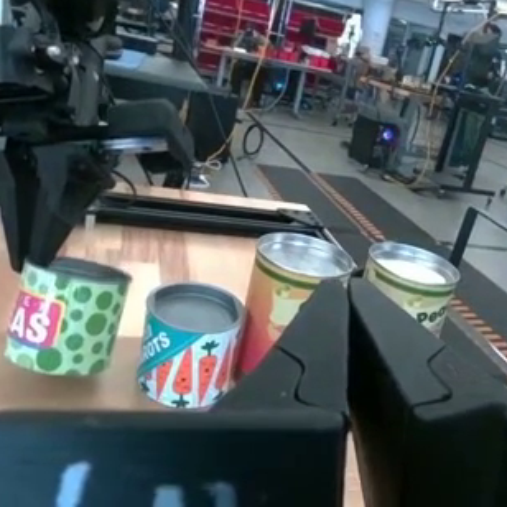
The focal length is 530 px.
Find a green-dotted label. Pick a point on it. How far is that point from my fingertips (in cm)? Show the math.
Where the fingertips would meet: at (348, 301), depth ≈ 10.9 cm
Green-dotted label: at (69, 328), depth ≈ 31.1 cm
Ahead = object depth − fingertip depth = 31.1 − 10.9 = 20.2 cm
Right of the fingertips ≈ -14.4 cm
Down from the fingertips ≈ 5.0 cm
Total distance = √(ahead² + right² + down²) = √(20.2² + (-14.4)² + 5.0²) = 25.3 cm
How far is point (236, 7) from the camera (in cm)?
489.9
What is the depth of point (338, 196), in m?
4.28
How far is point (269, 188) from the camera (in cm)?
402.5
